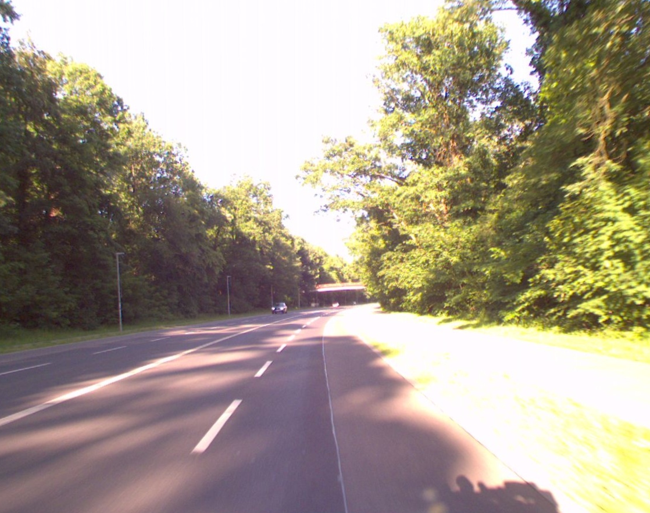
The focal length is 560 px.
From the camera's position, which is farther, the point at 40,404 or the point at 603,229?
the point at 603,229

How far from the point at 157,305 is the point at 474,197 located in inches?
1214

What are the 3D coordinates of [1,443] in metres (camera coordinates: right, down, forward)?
(-3.65, 2.08, 6.07)

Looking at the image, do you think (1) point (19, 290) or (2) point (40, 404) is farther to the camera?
(1) point (19, 290)

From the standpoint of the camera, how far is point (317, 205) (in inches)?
1836

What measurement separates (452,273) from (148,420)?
95.9 ft

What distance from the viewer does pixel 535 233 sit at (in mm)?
24744

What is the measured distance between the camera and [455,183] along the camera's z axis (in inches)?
1430

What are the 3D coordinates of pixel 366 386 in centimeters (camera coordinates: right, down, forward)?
(74, 238, 1032)

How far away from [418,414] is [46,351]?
16.2 metres

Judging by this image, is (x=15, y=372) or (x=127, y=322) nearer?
(x=15, y=372)

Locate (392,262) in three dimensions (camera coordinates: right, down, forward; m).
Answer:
(5.97, 0.62, 51.50)

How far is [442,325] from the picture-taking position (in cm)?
3269

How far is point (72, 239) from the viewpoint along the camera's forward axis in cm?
3638

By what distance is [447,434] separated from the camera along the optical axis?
6462 mm

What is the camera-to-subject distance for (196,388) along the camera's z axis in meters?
10.1

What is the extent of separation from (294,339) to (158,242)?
45.8 m

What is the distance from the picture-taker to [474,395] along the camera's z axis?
8.85m

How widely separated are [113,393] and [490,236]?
29.1m

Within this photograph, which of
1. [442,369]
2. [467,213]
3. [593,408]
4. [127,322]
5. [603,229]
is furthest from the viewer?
[127,322]

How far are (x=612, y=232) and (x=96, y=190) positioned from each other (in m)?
36.1

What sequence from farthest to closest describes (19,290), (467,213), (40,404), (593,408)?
1. (467,213)
2. (19,290)
3. (40,404)
4. (593,408)

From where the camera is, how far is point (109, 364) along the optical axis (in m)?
14.5
